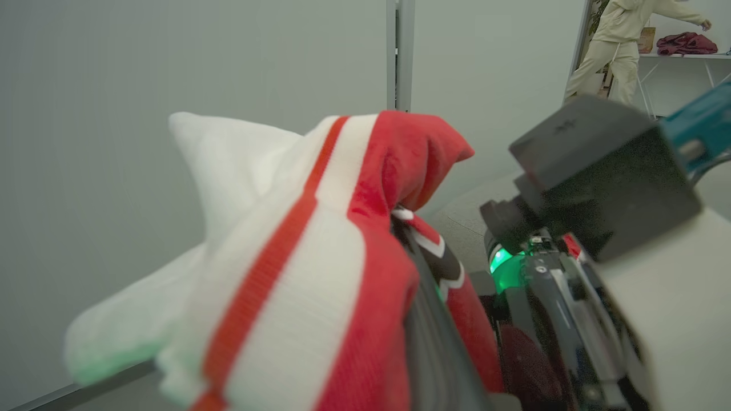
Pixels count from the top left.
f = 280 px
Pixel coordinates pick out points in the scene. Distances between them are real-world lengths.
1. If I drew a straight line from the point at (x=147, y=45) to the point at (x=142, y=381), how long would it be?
approximately 0.712m
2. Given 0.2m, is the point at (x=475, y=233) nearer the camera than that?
no
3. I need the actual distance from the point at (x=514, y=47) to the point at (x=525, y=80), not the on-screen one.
approximately 0.160m
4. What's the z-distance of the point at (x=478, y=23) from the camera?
approximately 0.765m
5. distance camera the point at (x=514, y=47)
approximately 0.900m
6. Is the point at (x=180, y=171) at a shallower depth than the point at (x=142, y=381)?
yes
